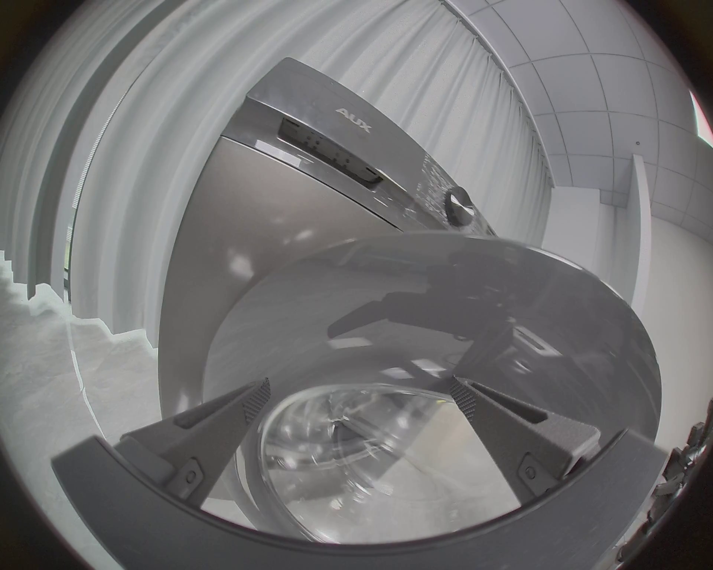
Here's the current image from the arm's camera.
Q1. depth of the spot at [506, 163]
Use inches. Format: JSON
A1. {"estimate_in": 43.4}

Q2. Distance of the spot at [338, 177] relative to the spot at [242, 261], in inches? Format: JSON
A2. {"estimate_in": 5.1}

Q3. i need the depth for the spot at [516, 188]
Use inches. Format: JSON
A3. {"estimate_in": 48.9}

Q4. Where along the depth axis is the spot at [338, 177], counting from the camera, in inches? Format: JSON
A4. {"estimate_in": 7.2}

Q5. How far from the camera would you say the spot at [242, 261] is, in inches? Format: JSON
A5. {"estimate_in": 6.8}

Q6. Quick one: depth of the spot at [250, 145], in inches? Format: JSON
A6. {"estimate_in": 5.6}

